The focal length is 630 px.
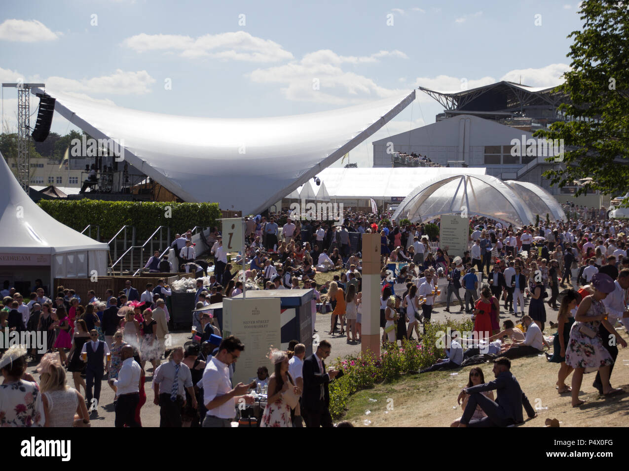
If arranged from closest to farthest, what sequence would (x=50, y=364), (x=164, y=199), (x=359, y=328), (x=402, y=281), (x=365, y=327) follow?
(x=50, y=364), (x=365, y=327), (x=359, y=328), (x=402, y=281), (x=164, y=199)

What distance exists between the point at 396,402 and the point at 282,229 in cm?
1542

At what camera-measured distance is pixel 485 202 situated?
1453 inches

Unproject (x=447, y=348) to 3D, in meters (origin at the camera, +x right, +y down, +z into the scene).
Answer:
(2.47, 2.10, 11.59)

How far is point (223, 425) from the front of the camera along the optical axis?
6.01 metres

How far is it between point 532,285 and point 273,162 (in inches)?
684

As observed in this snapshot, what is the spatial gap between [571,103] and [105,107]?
33.9 m

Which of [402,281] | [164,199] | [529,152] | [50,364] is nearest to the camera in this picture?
[50,364]

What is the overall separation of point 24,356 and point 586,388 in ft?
21.6

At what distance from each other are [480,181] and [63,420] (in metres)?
35.7

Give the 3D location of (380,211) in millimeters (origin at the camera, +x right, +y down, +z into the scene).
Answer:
(5134, -1898, 48607)

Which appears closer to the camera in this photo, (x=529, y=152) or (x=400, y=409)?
(x=400, y=409)

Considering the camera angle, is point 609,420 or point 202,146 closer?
point 609,420

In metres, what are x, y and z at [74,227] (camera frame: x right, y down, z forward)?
(-9.38, -0.32, 24.49)

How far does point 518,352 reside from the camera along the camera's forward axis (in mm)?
10956

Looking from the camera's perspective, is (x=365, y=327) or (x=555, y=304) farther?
(x=555, y=304)

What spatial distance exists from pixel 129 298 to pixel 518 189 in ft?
107

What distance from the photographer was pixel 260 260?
19.3 meters

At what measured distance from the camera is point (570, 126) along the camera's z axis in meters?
10.2

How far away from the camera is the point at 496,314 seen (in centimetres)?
1204

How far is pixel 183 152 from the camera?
103 feet

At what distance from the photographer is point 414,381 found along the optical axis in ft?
35.1

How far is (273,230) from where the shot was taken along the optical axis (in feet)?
78.5
